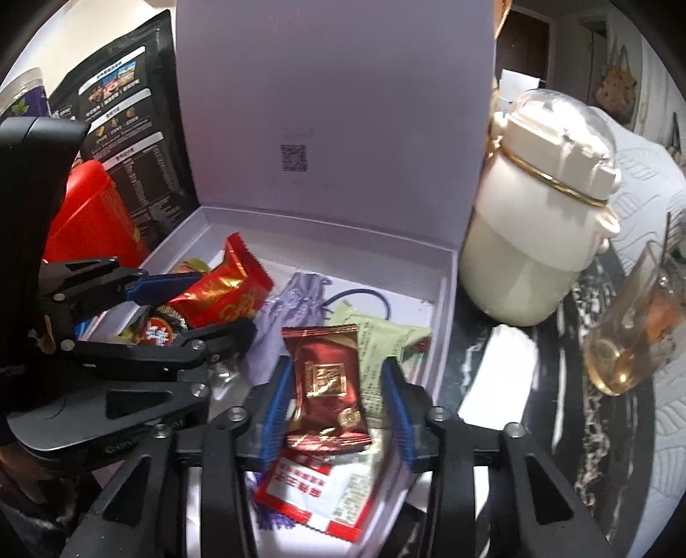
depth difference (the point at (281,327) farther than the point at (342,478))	3.3cm.
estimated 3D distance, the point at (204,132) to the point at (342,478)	24.6cm.
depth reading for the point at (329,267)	20.3cm.
